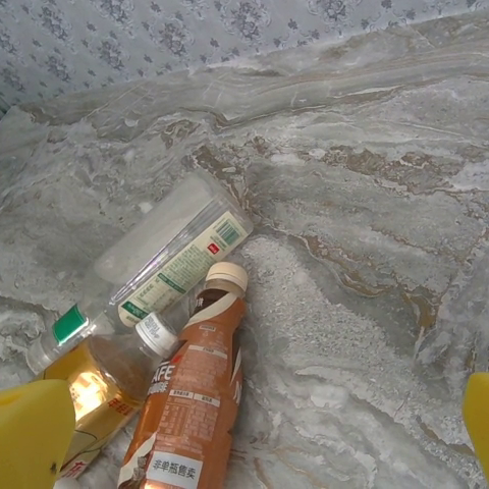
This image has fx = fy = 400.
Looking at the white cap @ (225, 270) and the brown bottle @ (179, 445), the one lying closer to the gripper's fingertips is the brown bottle.
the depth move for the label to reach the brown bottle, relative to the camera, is closer
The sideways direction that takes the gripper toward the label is left.
